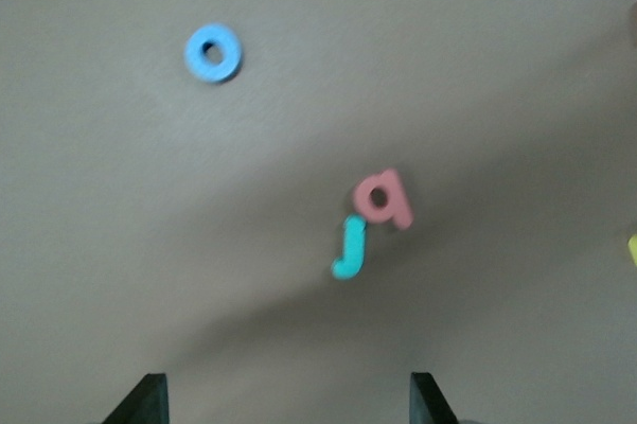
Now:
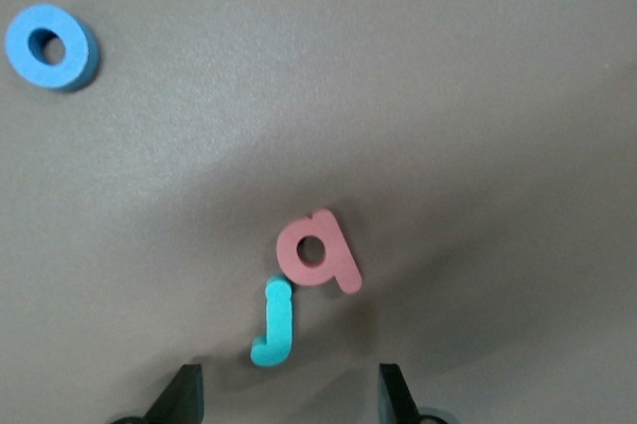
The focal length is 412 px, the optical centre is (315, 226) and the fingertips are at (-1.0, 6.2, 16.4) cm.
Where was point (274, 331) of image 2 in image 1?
[350, 253]
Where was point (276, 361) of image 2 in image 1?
[350, 275]
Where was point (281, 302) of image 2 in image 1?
[356, 233]
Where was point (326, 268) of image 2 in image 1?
[389, 210]
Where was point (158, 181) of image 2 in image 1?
[273, 147]
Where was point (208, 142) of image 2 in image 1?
[310, 120]
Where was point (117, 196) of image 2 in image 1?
[245, 157]
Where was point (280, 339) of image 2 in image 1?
[354, 259]
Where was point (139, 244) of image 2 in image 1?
[257, 190]
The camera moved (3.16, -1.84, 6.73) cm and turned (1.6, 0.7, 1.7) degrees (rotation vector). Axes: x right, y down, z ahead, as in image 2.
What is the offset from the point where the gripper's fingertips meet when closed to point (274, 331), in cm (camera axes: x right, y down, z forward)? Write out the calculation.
Same point in image 1: (350, 253)
Lens distortion: small
With the camera's turn undone = (350, 253) rotated by (-1.6, -0.7, -1.7) degrees = (346, 264)
Parallax in x = 346 - 274 = 72 px
Pixels from centre = 346 - 315 = 31 px
Depth = (focal length * move right - pixels from centre * move ahead) / parallax = (412 * 3.16 - 31 * 6.73) / 72 = (1301.92 - 208.63) / 72 = 1093.29 / 72 = 15.2 cm
Right of the camera = (x - centre x) * depth / focal length = (274 - 315) * 15.2 / 412 = -1.5 cm
Down from the camera = (y - centre y) * depth / focal length = (331 - 226) * 15.2 / 412 = 3.9 cm
Offset = (right, down, depth) - fingertips = (-1.5, 3.9, 15.2) - (-1.0, 6.2, 16.4) = (-0.5, -2.3, -1.2) cm
If I closed now, would that point be between the fingertips? no
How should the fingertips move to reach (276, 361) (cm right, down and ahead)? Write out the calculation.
Same point in image 1: (350, 275)
Lens distortion: small
With the camera's turn undone = (350, 275) rotated by (-1.6, -0.7, -1.7) degrees = (347, 286)
Parallax in y = 286 - 361 = -75 px
Pixels from centre = 286 - 226 = 60 px
Depth = (focal length * move down - pixels from centre * move ahead) / parallax = (412 * (-1.84) - 60 * 6.73) / (-75) = (-758.08 - 403.8) / (-75) = -1161.88 / (-75) = 15.5 cm
Right of the camera = (x - centre x) * depth / focal length = (276 - 315) * 15.5 / 412 = -1.5 cm
Down from the camera = (y - centre y) * depth / focal length = (361 - 226) * 15.5 / 412 = 5.1 cm
Offset = (right, down, depth) - fingertips = (-1.5, 5.1, 15.5) - (-1.0, 6.2, 16.4) = (-0.5, -1.1, -0.9) cm
If I closed now, would that point be between the fingertips? maybe
